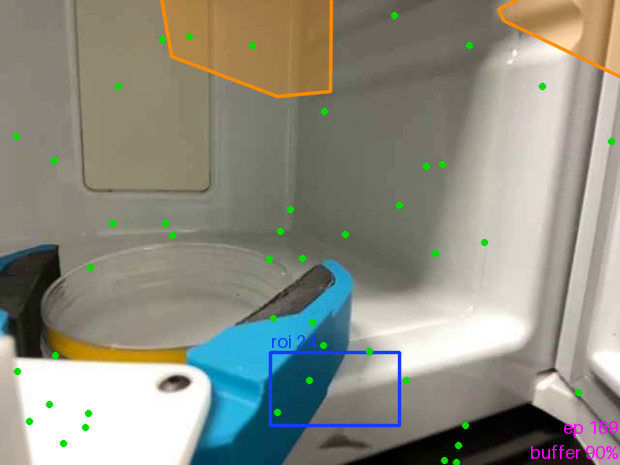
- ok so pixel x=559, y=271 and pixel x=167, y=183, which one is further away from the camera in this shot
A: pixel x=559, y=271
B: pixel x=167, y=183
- B
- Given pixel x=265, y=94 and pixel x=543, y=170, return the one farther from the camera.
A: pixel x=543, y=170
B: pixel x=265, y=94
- B
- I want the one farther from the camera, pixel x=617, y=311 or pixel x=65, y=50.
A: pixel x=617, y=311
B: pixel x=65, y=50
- B
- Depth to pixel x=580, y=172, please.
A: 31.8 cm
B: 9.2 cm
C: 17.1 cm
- C
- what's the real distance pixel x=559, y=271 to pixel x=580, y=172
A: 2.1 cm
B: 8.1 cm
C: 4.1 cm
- C
